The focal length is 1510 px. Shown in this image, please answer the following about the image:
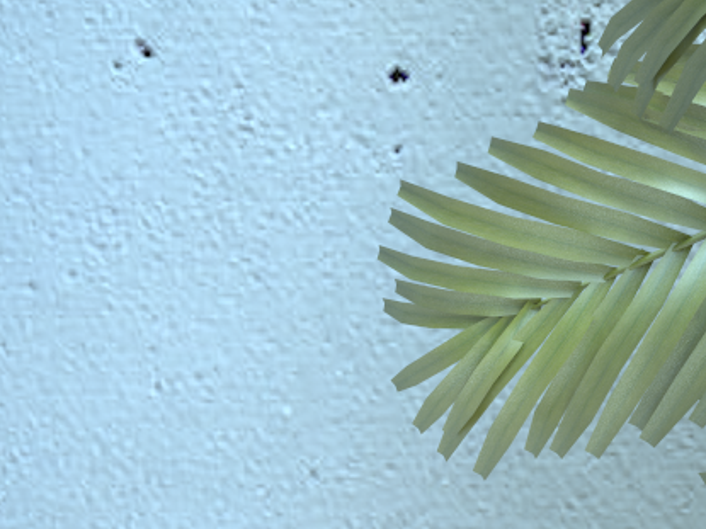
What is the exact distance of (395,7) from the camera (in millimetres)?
997

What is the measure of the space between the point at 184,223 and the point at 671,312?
0.46m

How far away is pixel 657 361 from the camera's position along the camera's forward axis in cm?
59

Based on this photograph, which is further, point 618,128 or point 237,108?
point 237,108

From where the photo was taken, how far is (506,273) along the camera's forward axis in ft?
2.08

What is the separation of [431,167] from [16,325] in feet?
0.95

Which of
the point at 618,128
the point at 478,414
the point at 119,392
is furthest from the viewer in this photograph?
the point at 119,392

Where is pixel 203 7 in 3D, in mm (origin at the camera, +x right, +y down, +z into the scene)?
(-98, -166, 990)

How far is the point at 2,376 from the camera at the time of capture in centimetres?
97

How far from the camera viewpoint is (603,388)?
62cm

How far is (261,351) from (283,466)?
8cm

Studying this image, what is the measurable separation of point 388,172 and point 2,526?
34 centimetres

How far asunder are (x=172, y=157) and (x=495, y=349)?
15.7 inches

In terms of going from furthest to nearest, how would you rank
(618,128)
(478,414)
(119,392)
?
(119,392) → (478,414) → (618,128)

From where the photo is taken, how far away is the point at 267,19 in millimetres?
992

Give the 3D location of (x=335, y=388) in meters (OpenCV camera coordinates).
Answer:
(-0.01, 0.08, 0.98)

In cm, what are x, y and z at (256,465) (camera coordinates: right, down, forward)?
(-6, 13, 97)

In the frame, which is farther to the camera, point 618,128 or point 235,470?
point 235,470

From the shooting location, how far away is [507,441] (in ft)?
2.12

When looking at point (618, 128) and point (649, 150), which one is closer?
point (618, 128)

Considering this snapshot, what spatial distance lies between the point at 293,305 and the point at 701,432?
278 millimetres

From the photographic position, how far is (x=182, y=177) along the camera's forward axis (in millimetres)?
981

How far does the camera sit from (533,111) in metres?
1.00
